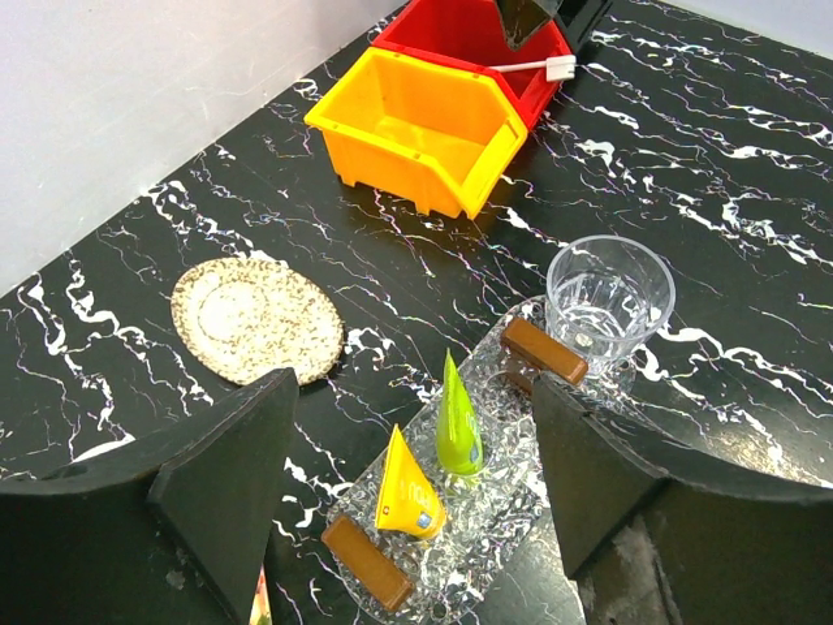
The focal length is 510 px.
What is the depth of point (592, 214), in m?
0.484
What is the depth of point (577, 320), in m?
0.422
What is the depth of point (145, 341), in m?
0.469
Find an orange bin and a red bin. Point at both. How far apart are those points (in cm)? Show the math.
Orange bin: pixel (414, 129), depth ≈ 56.0 cm
Red bin: pixel (452, 33), depth ≈ 58.8 cm
Difference across the image ≈ 13.2 cm
Depth difference = 58.8 − 56.0 = 2.8 cm
Distance = √(difference across the image² + depth difference²) = √(13.2² + 2.8²) = 13.5 cm
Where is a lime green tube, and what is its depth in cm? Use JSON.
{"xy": [458, 432], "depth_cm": 25.3}
